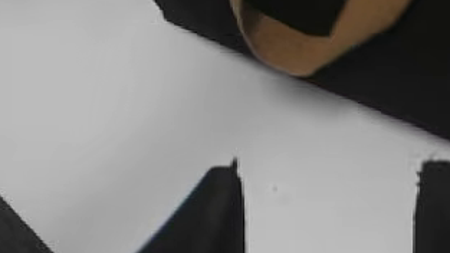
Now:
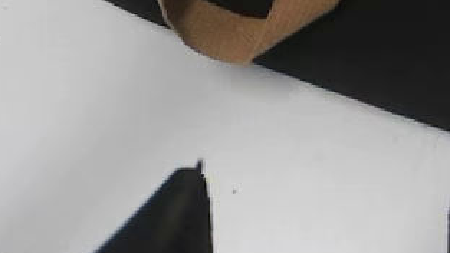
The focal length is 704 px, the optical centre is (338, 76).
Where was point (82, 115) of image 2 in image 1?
[147, 124]
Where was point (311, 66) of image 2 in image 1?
[361, 87]
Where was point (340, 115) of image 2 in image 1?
[383, 136]
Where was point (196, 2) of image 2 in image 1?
[266, 18]
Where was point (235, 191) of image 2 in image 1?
[282, 198]
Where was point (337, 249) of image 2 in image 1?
out of view
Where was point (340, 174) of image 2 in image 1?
[381, 188]
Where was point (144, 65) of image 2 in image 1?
[206, 83]
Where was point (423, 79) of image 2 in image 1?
out of view
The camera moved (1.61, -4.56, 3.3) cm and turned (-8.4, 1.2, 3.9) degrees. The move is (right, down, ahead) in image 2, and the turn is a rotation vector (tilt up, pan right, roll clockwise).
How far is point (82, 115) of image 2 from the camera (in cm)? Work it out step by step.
Match in image 1: (147, 124)
Lens distortion: small
Without the rotation = (147, 124) rotated by (8.4, -1.2, -3.9) degrees = (131, 34)
Parallax in y = 34 − 115 = -81 px
Pixels from centre = 34 − 76 = -42 px
Depth = (focal length × move down − pixels from centre × move ahead) / parallax = (704 × (-4.56) − (-42) × 3.3) / (-81) = (-3210.24 − (-138.6)) / (-81) = -3071.64 / (-81) = 37.9 cm
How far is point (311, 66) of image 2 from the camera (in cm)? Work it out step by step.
Match in image 1: (361, 87)
Lens distortion: small
Without the rotation = (361, 87) rotated by (8.4, -1.2, -3.9) degrees = (344, -18)
Parallax in y = -18 − 66 = -84 px
Pixels from centre = -18 − 76 = -94 px
Depth = (focal length × move down − pixels from centre × move ahead) / parallax = (704 × (-4.56) − (-94) × 3.3) / (-84) = (-3210.24 − (-310.2)) / (-84) = -2900.04 / (-84) = 34.5 cm
